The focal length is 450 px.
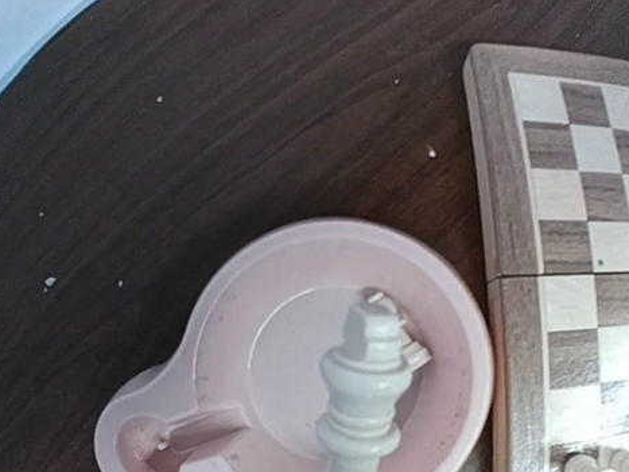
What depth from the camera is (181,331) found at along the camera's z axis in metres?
0.25

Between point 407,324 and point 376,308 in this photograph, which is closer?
point 376,308

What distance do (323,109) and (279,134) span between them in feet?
0.10

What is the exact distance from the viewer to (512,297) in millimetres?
210

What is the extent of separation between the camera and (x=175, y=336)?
24.5 centimetres

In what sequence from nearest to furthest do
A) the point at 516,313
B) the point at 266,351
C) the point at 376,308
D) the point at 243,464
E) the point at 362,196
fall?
the point at 376,308
the point at 243,464
the point at 516,313
the point at 266,351
the point at 362,196

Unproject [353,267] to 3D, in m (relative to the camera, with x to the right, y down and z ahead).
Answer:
(0.019, 0.015, 0.217)

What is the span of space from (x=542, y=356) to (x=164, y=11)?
1.119ft

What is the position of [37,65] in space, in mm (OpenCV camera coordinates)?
(-227, -144, 310)

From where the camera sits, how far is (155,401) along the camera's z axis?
188 millimetres

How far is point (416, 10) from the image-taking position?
287 millimetres

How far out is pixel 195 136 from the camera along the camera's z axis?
0.902 feet

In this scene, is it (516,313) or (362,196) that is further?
(362,196)

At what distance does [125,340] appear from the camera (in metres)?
0.25

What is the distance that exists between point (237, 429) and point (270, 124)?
175mm

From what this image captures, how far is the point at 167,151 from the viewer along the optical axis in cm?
27.4

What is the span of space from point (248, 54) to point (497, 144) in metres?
0.17

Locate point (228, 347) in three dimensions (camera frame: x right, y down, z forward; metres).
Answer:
(-0.042, 0.053, 0.210)

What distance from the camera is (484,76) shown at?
0.796ft

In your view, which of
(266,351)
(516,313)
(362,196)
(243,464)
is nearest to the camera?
(243,464)

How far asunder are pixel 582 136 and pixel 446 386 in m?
0.16

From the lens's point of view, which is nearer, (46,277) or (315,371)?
(315,371)

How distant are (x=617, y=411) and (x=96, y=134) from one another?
36.2 cm
